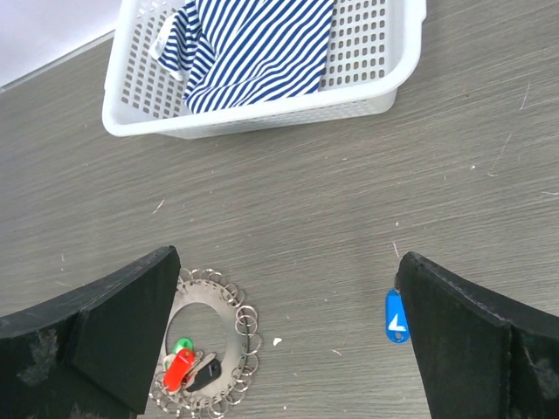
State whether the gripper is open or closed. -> The gripper is open.
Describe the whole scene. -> A white perforated plastic basket holding a striped cloth sits on a wood-grain surface. Nearer the camera are a pale ring-shaped object edged with small metal loops, with red, green and black items inside it, and a separate small blue item with a white mark. Two dark gripper fingers reach in from the lower left and right.
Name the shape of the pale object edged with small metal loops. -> A round ring
Which is further off, the red key at [176, 369] or pixel [124, 359]? -> The red key at [176, 369].
How much distance separates the camera from the black key at [206, 374], in cm? No need to be exact. Don't use digits. -> Forty-one centimetres.
